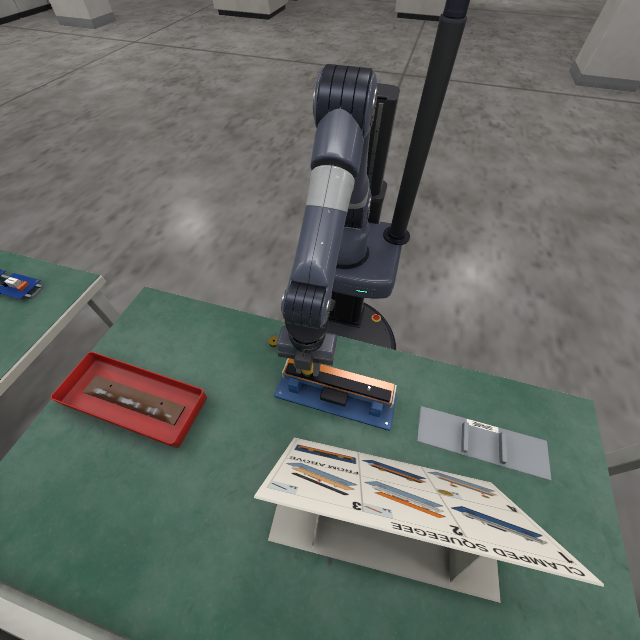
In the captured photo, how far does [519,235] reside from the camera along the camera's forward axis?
2.446 m

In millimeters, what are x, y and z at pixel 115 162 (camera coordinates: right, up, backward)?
(-1881, 1449, -2964)

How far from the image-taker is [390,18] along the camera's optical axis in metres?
6.068

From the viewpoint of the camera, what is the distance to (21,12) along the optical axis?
567.0 cm

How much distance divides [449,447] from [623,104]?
5.483m

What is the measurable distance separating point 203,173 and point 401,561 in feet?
10.231

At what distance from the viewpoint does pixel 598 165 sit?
306.1cm

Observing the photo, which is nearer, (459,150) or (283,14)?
(459,150)

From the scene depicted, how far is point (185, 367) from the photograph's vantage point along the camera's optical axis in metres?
0.816

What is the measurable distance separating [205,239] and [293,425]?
6.531 feet

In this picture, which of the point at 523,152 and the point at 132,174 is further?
the point at 523,152

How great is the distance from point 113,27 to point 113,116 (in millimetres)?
3585

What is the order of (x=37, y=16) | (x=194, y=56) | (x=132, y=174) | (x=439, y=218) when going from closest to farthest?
(x=439, y=218) → (x=132, y=174) → (x=194, y=56) → (x=37, y=16)

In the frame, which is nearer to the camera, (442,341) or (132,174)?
(442,341)

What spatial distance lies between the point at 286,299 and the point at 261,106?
4079mm

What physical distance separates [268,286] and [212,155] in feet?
5.859

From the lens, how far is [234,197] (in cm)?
267.5

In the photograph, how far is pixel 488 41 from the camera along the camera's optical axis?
5.313m

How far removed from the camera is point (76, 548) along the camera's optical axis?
0.596m

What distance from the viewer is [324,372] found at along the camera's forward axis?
729 mm

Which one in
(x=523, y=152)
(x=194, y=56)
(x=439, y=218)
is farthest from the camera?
(x=194, y=56)

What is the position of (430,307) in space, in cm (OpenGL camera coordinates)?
(69.5, 7.9, -202.5)

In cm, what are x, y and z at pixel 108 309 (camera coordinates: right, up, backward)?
(-70.1, 3.5, -106.8)
